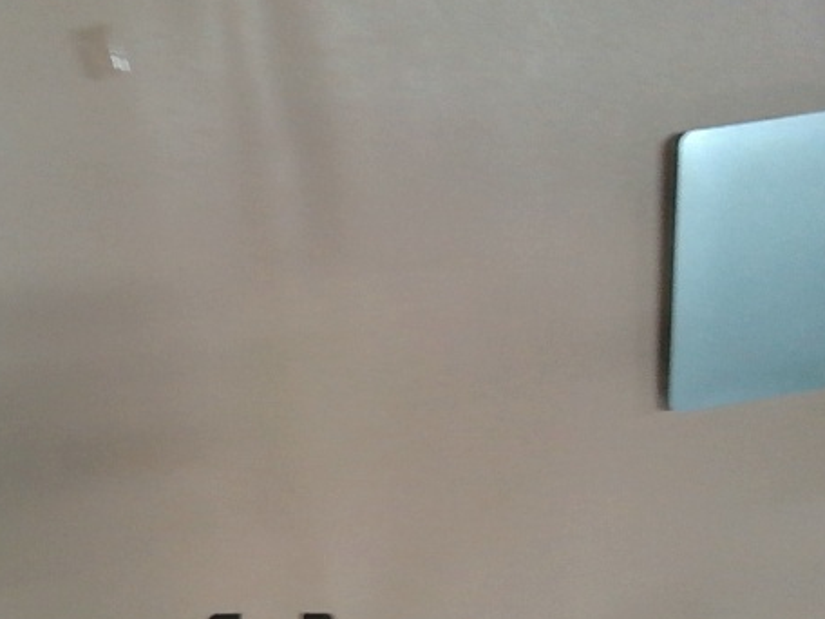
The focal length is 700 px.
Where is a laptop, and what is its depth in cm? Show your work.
Location: (782, 199)
Edge pixels: (777, 120), (777, 393)
Size in the image = 393 - 120 = 273 px
True size ≈ 20.8 cm
Depth = focal length × true size / size in the image = 700 × 20.8 / 273 = 53.3 cm
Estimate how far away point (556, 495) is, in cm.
57.0
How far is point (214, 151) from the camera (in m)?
0.453
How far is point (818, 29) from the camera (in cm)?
46.6
